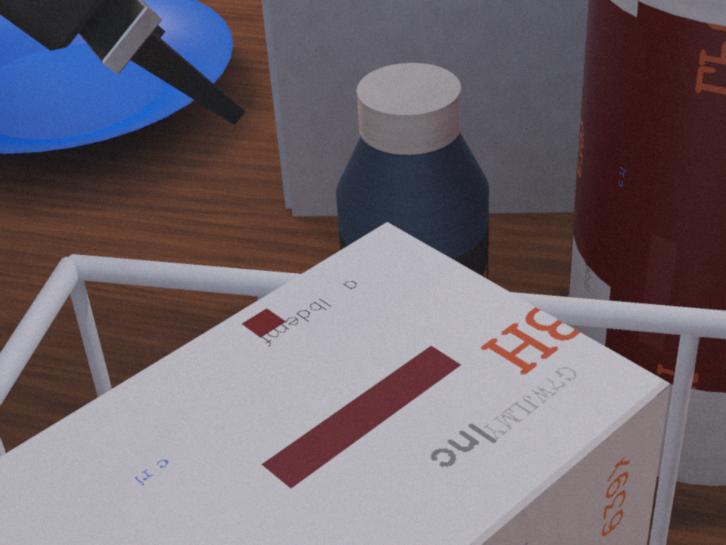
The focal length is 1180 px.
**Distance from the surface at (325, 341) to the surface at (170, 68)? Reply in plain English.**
Approximately 15.7 centimetres.

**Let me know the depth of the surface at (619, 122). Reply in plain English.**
It's 31.1 centimetres away.

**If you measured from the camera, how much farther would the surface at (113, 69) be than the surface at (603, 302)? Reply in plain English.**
Something like 7.0 centimetres.

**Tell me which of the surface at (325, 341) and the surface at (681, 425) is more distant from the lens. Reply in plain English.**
The more distant is the surface at (681, 425).

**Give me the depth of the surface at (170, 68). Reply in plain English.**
Close to 33.3 centimetres.

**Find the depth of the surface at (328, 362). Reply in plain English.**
I'd estimate 19.5 centimetres.

